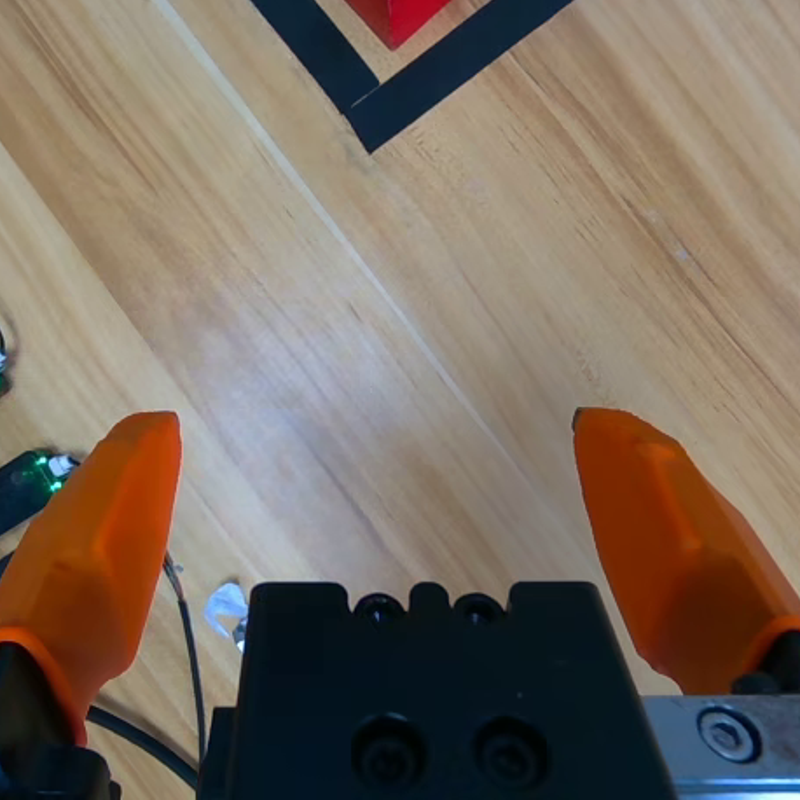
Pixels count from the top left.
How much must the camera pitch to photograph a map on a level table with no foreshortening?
approx. 2 deg
